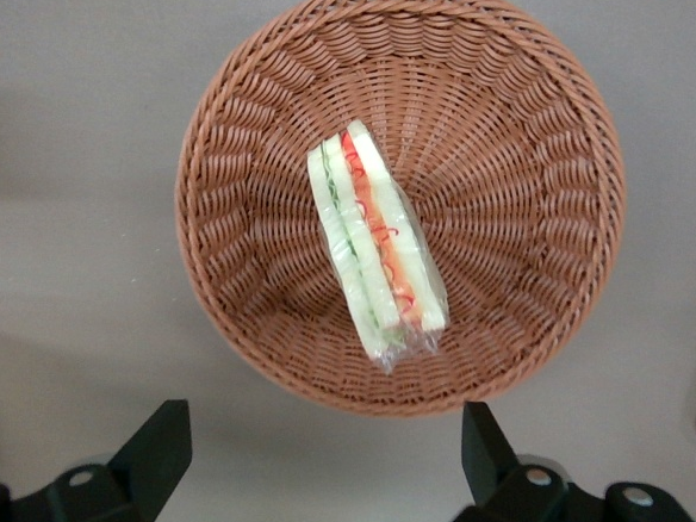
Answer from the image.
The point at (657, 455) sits forty-one centimetres from the camera.
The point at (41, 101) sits thirty-five centimetres from the camera.
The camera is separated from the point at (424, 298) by twenty-five centimetres.
